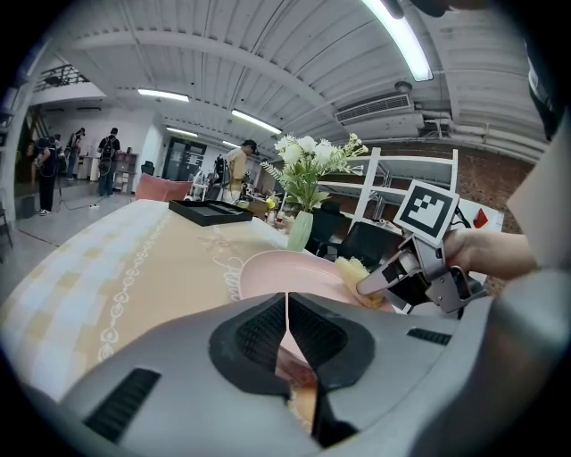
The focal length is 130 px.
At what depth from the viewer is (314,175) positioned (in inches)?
11.15

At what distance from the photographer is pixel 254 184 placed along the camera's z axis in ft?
15.294

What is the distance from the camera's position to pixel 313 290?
0.740 ft

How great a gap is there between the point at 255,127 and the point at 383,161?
135.96 inches

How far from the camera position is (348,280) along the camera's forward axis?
220 millimetres

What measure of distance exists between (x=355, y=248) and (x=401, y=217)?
53.03 inches

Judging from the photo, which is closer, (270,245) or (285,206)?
(270,245)

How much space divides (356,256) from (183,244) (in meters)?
1.403

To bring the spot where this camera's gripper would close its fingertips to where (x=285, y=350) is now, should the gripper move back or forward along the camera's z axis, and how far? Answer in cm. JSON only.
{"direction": "back", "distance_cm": 2.2}

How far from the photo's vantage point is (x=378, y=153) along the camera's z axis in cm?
141.5

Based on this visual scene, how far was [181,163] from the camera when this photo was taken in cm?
385.2

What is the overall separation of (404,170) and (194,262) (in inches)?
89.82

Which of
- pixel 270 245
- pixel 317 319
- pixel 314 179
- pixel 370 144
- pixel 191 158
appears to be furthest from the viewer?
pixel 191 158

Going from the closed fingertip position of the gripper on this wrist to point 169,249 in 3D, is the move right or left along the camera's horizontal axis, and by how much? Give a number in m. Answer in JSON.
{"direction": "left", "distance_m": 0.222}

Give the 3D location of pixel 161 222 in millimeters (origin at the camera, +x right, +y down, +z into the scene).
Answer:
(-331, -13, 292)

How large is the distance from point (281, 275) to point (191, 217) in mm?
344

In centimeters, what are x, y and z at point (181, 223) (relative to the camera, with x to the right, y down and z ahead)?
(-29.8, -1.2, 33.7)

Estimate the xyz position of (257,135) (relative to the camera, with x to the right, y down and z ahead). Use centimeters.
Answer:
(-85.0, -293.8, 375.9)

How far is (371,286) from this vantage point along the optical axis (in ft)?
0.567

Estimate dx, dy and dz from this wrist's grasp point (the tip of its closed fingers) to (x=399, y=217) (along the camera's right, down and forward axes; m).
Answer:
(0.138, -0.066, 0.030)

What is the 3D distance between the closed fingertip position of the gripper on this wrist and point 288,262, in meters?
0.172

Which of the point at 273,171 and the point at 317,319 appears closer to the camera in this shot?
the point at 317,319

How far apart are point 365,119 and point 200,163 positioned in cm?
506.7

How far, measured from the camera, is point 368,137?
78.13 inches

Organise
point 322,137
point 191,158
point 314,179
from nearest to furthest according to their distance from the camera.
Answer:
point 314,179, point 322,137, point 191,158

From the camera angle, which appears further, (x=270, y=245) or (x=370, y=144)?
(x=370, y=144)

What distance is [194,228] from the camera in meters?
0.333
